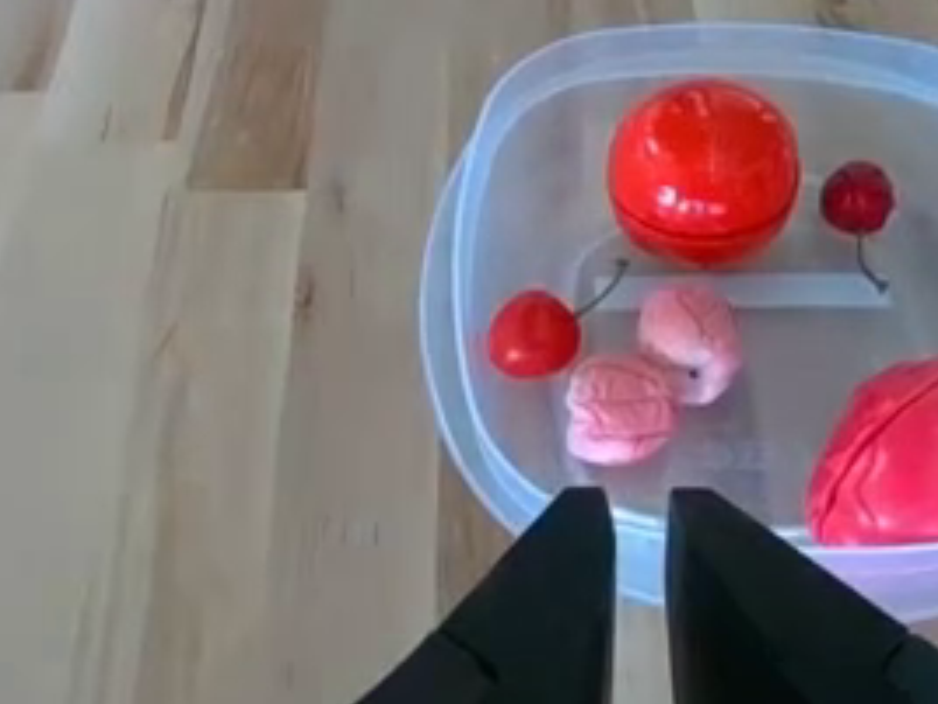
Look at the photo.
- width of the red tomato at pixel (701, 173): 5.3 centimetres.
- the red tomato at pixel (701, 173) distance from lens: 30.4 centimetres.
